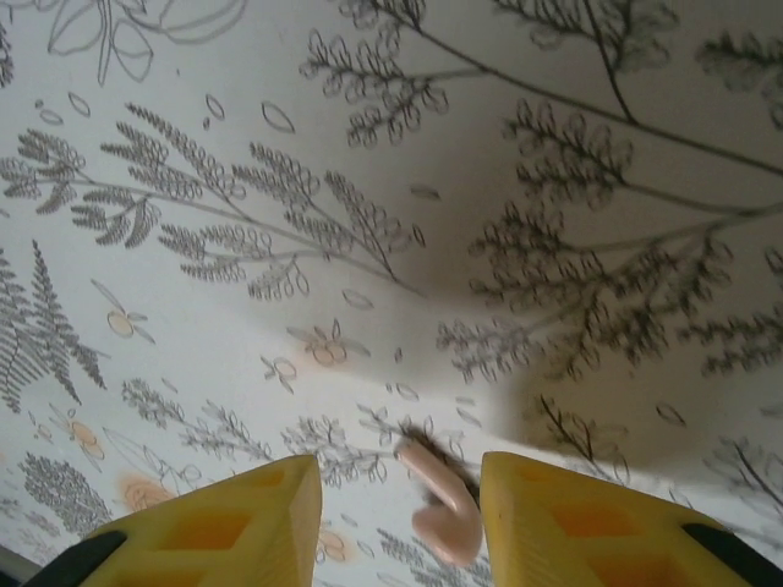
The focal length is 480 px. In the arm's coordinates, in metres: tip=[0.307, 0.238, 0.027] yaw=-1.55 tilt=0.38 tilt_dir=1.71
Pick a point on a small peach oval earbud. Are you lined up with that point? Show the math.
Small peach oval earbud: pixel (447, 526)
Going straight down, the gripper lands at: (425, 422)
Offset right in the image: about 0.007 m
Offset up in the image: about -0.024 m
Image right, in the arm's axes = (cos(yaw), sin(yaw)) = (cos(-1.55), sin(-1.55)) = (0.021, -1.000)
Image up, in the arm's axes = (-sin(yaw), cos(yaw)) = (1.000, 0.021)
Move = offset right * image right + offset up * image up = 0.007 * (0.021, -1.000) + (-0.024) * (1.000, 0.021) = (-0.024, -0.008) m
Goal = tip + move = (0.307, 0.238) + (-0.024, -0.008) = (0.283, 0.230) m
Distance to move = sqrt((-0.024)^2 + (-0.008)^2) = 0.025 m
Lined up (within 0.02 m)? 0.025 >= 0.02, so no
